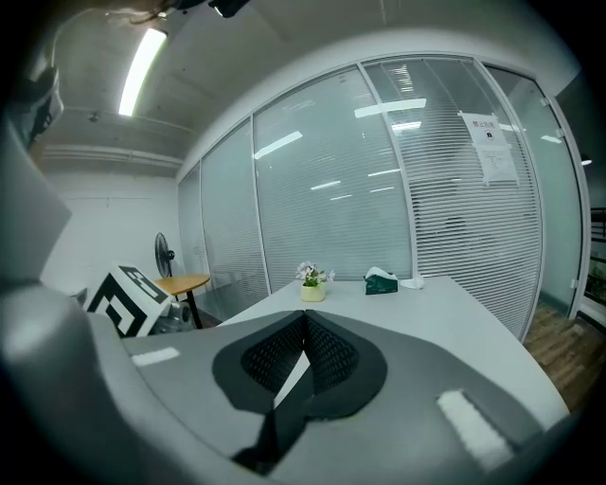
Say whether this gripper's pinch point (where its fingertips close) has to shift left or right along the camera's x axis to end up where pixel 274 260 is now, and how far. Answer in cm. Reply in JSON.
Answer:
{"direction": "left", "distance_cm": 24.0}

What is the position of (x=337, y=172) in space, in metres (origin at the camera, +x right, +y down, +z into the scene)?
(0.202, -0.418, 0.830)

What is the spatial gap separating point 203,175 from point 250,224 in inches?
47.48

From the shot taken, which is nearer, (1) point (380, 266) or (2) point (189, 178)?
(1) point (380, 266)

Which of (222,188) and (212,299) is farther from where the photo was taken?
(212,299)

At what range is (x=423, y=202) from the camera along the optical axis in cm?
62.1

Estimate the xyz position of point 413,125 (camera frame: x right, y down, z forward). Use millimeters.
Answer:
(629, -667, 576)

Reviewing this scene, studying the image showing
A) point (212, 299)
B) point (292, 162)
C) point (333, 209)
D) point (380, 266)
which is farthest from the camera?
point (212, 299)

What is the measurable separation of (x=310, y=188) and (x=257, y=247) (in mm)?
669

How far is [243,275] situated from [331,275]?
3.353ft

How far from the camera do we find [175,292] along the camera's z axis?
2.986 ft

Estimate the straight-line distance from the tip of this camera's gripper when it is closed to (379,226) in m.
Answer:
0.79

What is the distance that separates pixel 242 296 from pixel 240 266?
1.099ft

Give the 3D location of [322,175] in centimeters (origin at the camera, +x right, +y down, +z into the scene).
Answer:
(11.3, -41.7, 87.6)

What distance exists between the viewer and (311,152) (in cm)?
89.5

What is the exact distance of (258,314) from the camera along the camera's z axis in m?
0.58

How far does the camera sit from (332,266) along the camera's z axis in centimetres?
90.3

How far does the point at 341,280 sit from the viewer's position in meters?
0.88

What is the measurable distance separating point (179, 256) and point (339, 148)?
3.00m

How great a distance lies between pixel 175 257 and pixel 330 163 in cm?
292.8

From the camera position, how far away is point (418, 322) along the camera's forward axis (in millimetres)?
338

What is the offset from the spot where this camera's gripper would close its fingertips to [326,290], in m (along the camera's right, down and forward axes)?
(0.126, 0.229, 0.667)

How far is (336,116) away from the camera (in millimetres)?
780

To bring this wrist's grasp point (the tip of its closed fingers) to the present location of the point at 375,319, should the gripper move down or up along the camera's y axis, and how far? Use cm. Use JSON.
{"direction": "down", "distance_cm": 21.7}

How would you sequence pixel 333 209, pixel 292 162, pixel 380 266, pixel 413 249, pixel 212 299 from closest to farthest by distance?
pixel 413 249 → pixel 380 266 → pixel 333 209 → pixel 292 162 → pixel 212 299

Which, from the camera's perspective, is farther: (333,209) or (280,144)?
(280,144)

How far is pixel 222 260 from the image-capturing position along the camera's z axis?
4.907ft
